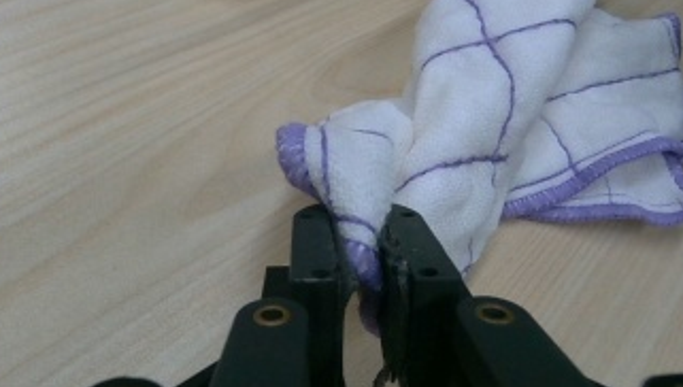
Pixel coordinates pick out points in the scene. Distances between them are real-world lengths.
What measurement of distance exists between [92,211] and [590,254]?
173mm

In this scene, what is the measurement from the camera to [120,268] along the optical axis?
0.417ft

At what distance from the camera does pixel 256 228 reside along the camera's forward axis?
0.479 feet

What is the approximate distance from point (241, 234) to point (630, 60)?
0.183 m

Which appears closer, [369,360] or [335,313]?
[335,313]

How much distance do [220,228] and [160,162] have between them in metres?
0.032

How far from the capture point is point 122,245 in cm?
13.1

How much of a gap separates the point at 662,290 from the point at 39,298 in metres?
0.206

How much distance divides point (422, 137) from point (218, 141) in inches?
2.95

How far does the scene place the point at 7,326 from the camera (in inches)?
4.37

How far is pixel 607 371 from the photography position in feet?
0.486

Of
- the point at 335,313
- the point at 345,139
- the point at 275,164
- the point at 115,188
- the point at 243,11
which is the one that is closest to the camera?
the point at 335,313

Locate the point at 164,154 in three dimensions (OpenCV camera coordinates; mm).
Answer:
(-60, -13, 154)

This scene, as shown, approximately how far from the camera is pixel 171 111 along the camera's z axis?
16.5cm

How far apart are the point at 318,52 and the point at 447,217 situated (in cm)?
11.2

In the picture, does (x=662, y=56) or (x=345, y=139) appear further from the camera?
(x=662, y=56)

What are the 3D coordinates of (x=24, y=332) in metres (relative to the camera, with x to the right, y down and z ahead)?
(-0.081, 0.036, 0.111)

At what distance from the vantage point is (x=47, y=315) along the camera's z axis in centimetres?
11.5

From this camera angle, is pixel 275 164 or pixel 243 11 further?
pixel 243 11

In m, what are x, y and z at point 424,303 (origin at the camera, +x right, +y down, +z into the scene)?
(0.013, 0.018, 0.075)

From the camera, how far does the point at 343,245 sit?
9.3cm

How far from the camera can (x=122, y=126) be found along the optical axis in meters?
0.156

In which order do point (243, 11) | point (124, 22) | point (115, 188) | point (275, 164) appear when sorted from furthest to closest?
point (243, 11)
point (124, 22)
point (275, 164)
point (115, 188)
